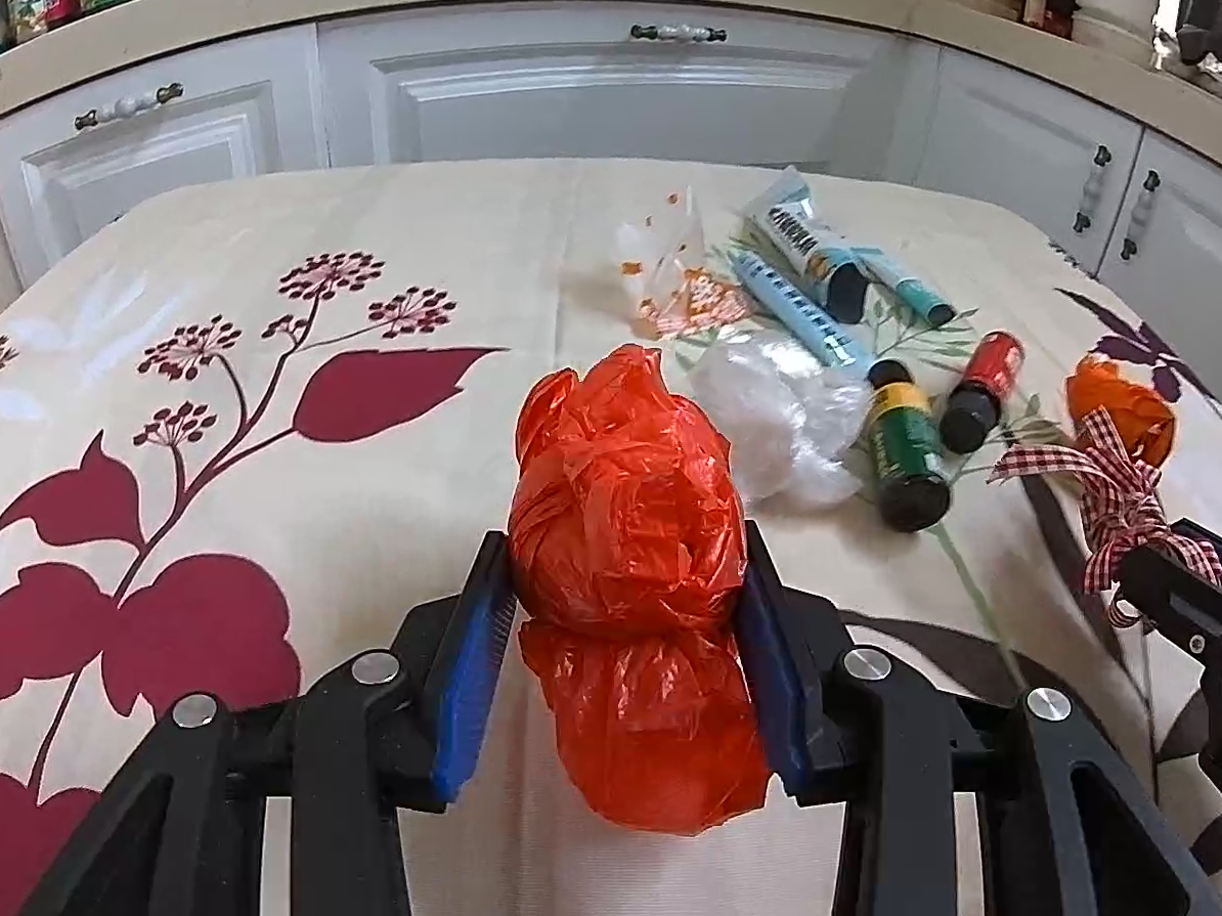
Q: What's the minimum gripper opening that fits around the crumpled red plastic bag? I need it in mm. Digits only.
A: 37
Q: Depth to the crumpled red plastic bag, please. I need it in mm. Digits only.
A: 94
